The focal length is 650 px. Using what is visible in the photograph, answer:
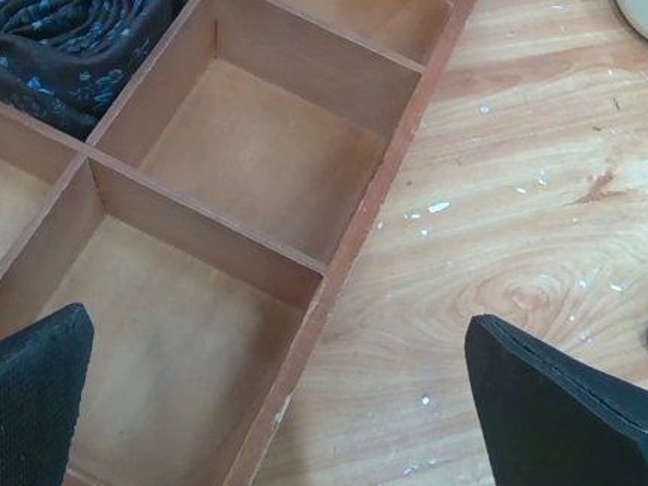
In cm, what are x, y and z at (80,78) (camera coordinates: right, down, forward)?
(-7.5, -5.0, 19.4)

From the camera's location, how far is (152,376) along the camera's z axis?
0.22 metres

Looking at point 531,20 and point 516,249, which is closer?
point 516,249

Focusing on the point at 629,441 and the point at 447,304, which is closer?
the point at 629,441

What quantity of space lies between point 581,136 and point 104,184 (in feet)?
0.68

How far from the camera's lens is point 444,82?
292 millimetres

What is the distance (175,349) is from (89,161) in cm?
7.1

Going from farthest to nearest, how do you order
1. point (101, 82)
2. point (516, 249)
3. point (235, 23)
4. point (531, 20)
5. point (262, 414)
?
point (531, 20), point (516, 249), point (235, 23), point (101, 82), point (262, 414)

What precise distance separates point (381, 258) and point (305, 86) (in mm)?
75

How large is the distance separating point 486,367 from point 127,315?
0.14 metres

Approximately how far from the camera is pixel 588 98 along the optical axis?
30.2cm

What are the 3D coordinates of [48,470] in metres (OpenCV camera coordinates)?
(-0.053, 0.044, 0.121)

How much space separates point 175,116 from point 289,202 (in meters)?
0.06

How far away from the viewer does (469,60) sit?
299mm

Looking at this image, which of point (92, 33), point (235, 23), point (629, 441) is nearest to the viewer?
point (629, 441)

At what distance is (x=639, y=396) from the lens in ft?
0.32

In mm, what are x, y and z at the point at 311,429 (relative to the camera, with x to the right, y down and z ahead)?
(-5, 66, 230)

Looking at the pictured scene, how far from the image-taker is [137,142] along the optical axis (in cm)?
23.1

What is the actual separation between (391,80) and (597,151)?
0.11m

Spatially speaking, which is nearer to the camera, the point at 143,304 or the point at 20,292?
the point at 20,292

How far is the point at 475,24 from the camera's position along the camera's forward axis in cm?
30.7

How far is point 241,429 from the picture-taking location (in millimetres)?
220

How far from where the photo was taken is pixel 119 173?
197mm
